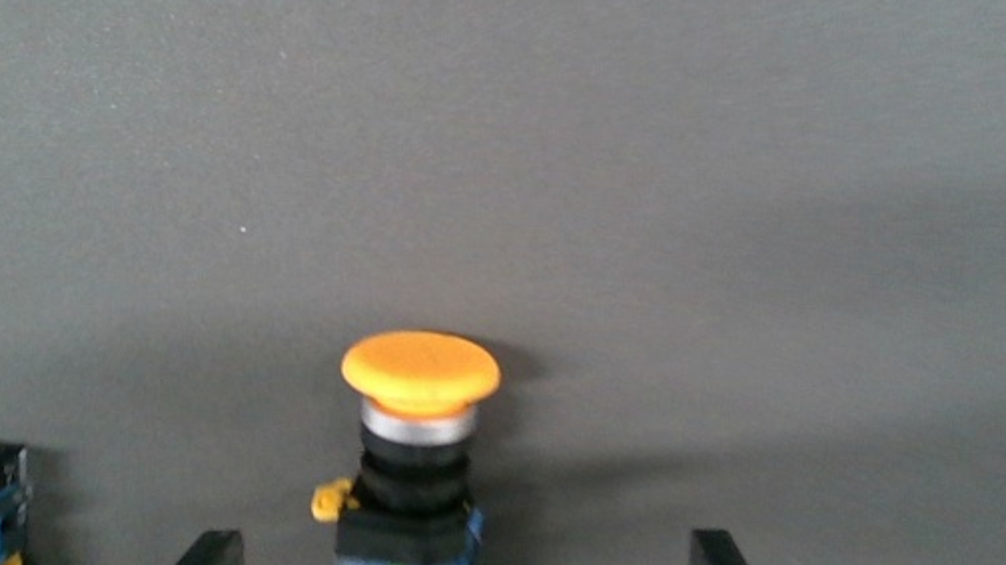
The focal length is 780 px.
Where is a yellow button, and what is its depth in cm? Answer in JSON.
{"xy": [420, 374], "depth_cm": 19.3}
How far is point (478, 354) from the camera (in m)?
0.205
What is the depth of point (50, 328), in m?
0.225
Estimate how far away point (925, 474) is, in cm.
20.9
